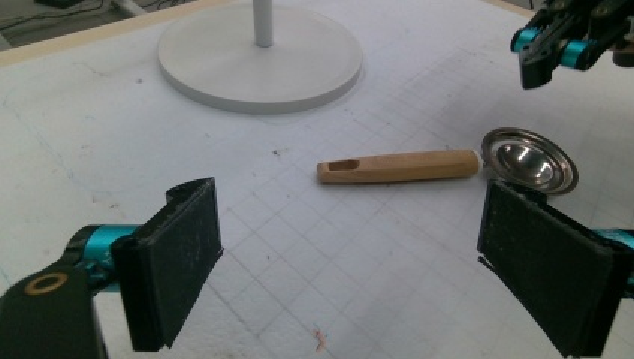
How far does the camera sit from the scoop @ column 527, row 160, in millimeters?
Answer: 258 mm
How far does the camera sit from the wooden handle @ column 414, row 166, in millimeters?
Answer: 233 mm
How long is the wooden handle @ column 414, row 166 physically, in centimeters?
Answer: 12.0 cm
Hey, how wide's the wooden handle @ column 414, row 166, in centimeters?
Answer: 1.8 cm
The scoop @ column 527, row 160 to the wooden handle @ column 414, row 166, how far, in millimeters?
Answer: 101 mm
